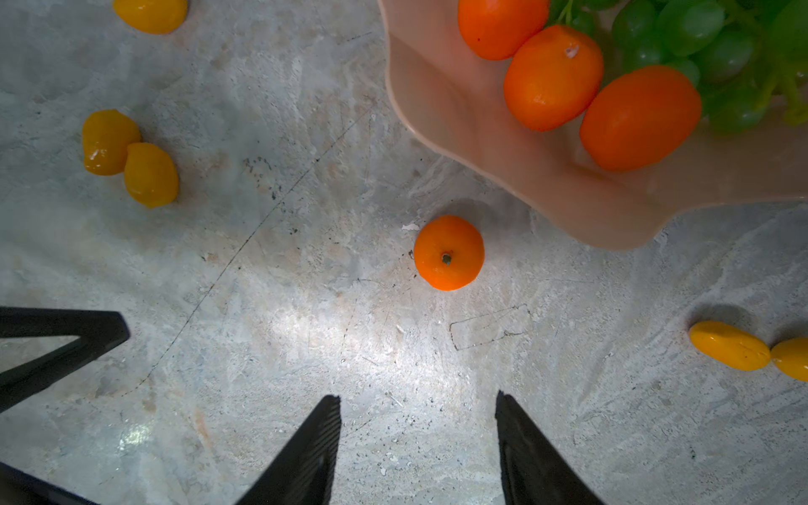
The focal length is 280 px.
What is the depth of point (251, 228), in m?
0.195
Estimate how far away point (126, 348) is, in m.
0.212
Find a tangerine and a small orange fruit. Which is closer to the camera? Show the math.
Tangerine: at (498, 23), depth ≈ 12.5 cm
Small orange fruit: at (450, 249), depth ≈ 15.9 cm
Depths: 12.5 < 15.9
Closer to the camera: tangerine
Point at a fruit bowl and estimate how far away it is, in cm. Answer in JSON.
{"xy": [610, 209], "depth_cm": 12.7}
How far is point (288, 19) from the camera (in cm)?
17.9
